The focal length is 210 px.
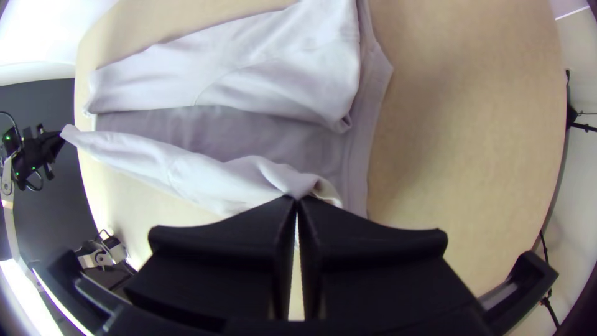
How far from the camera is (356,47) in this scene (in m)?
0.162

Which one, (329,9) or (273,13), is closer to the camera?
(329,9)

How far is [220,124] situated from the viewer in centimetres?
22.3

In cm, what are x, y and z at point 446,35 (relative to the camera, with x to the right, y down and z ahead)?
(14.5, -10.4, 15.1)

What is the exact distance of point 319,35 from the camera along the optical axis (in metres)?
0.171

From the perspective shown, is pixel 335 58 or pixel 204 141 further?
pixel 204 141

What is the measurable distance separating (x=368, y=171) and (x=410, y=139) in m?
0.052

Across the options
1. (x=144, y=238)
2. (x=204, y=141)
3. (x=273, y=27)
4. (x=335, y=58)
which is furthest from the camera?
(x=144, y=238)

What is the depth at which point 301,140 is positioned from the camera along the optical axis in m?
0.201

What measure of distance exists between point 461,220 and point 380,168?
0.401 ft

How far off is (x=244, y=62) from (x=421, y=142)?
0.189 m

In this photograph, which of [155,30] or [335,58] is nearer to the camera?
[335,58]

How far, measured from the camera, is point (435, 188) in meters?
0.180

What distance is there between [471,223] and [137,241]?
64.3cm

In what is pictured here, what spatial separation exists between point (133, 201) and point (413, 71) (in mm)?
516

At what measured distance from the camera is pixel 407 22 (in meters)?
0.161

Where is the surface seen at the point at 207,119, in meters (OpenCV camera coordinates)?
(-0.101, -0.025, 0.226)

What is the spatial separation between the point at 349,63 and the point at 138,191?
0.411 meters

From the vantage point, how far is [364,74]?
0.594ft

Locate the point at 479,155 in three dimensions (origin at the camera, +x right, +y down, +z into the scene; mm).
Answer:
(188, 14, 160)

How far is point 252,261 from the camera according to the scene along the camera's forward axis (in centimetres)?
3.5

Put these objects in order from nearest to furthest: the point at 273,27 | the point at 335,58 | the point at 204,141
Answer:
1. the point at 335,58
2. the point at 273,27
3. the point at 204,141

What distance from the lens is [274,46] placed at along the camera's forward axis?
18.9 centimetres
